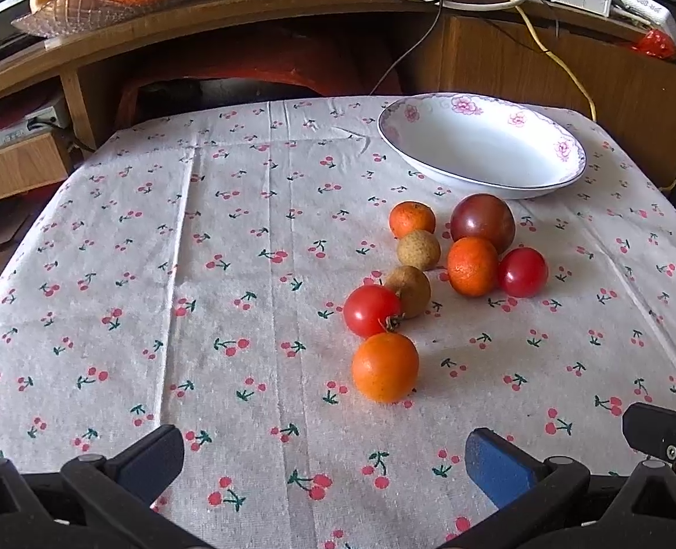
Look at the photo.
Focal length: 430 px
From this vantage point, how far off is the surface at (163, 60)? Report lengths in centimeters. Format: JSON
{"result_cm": 45.5}
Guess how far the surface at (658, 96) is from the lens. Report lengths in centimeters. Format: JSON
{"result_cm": 45.1}
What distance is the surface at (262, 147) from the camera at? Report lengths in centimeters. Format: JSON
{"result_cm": 38.4}
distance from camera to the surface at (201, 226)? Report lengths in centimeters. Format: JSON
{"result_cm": 30.0}
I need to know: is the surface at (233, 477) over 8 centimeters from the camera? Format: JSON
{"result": true}
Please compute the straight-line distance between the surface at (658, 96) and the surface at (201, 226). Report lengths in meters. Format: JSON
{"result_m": 0.618}
